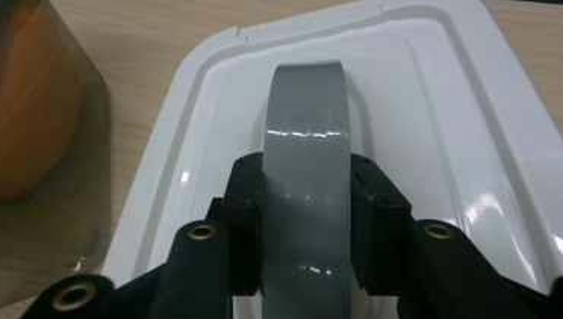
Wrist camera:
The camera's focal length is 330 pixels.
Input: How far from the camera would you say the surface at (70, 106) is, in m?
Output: 0.227 m.
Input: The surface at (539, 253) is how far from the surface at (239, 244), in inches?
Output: 3.2 in.
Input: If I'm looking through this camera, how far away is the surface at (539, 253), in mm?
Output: 89 mm.
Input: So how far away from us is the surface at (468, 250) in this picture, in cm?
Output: 6.3 cm.
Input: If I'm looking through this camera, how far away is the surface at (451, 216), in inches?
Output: 4.1 in.
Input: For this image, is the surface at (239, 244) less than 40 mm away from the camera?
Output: No.
